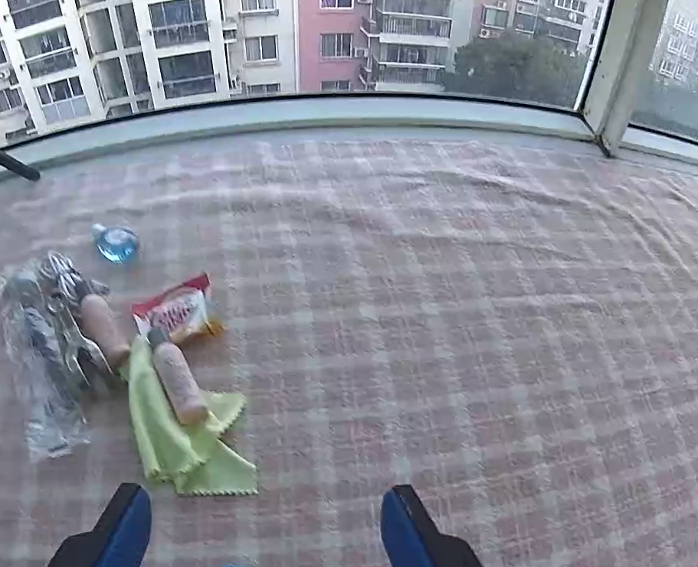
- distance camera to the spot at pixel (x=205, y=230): 16 inches
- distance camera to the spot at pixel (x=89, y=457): 10 inches
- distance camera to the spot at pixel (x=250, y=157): 19 inches
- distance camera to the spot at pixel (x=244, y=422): 11 inches
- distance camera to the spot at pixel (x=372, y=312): 14 inches
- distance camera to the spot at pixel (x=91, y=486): 9 inches
